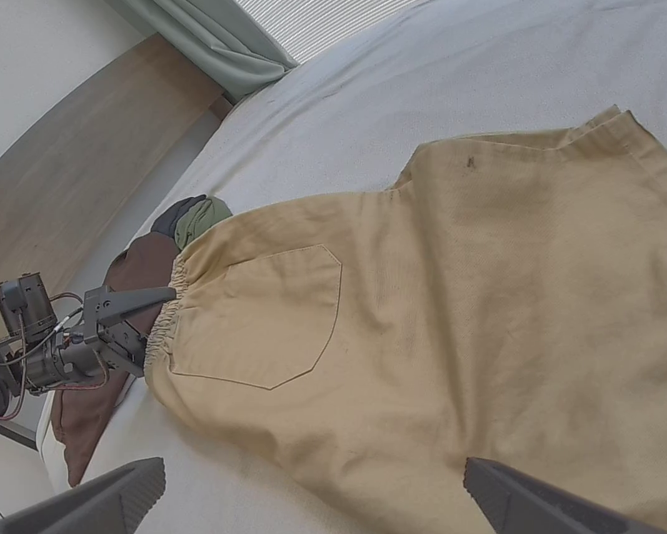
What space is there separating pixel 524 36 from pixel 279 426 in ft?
1.705

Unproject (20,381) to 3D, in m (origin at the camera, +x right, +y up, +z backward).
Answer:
(-0.328, -0.112, -0.237)

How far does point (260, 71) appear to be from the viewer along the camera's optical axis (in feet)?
3.758

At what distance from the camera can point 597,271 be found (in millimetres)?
149

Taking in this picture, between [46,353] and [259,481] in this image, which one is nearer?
[259,481]

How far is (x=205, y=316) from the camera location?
0.295m

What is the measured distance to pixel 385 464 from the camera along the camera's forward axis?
0.132 meters

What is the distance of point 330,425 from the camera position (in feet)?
0.490

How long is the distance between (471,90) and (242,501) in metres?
0.444

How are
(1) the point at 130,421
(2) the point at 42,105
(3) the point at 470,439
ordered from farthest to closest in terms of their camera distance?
(2) the point at 42,105 > (1) the point at 130,421 > (3) the point at 470,439

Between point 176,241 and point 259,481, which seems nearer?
point 259,481

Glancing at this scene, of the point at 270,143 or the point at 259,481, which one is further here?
the point at 270,143

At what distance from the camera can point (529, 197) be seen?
0.611ft

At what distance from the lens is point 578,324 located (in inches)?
5.53

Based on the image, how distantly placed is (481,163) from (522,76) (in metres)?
0.198

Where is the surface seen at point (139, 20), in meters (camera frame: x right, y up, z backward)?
(-0.749, 1.014, -1.003)

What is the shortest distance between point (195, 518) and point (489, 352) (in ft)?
0.778

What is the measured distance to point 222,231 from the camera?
310mm

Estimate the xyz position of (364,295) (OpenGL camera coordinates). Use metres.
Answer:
(0.021, -0.019, -0.215)

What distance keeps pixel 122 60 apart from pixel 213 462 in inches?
53.87

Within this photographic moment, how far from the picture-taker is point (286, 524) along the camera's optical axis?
0.156 meters

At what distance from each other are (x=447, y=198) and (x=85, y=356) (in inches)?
13.09

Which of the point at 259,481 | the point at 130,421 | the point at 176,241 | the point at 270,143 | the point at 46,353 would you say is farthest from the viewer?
the point at 270,143
